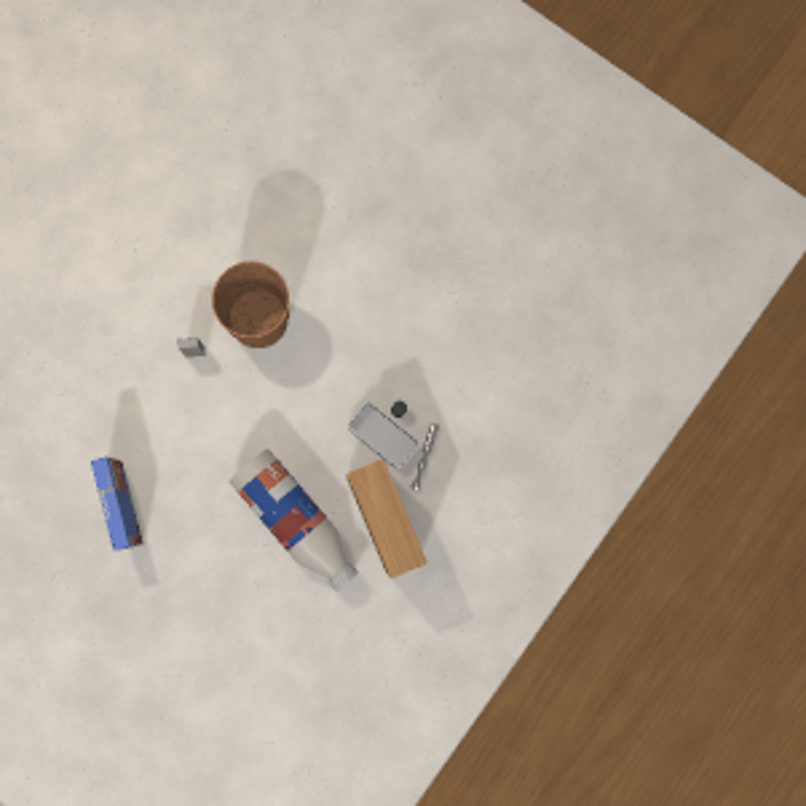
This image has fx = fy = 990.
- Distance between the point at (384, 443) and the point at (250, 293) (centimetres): 21.1 centimeters
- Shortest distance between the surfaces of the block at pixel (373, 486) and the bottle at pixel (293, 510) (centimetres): 2.5 centimeters
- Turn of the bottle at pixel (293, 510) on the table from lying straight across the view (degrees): 49 deg
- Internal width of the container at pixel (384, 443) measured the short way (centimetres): 3.3 centimeters
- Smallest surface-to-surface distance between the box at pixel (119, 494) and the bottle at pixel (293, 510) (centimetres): 10.4 centimeters
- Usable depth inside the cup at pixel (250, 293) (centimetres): 9.4 centimeters
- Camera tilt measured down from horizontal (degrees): 83 deg
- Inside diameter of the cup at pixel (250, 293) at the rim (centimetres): 7.1 centimeters
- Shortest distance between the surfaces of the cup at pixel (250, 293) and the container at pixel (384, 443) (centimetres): 11.0 centimeters
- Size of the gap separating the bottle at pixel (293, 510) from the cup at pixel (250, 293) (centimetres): 10.5 centimeters
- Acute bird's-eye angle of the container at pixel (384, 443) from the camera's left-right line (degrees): 39 deg
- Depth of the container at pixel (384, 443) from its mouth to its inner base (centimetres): 1.5 centimeters
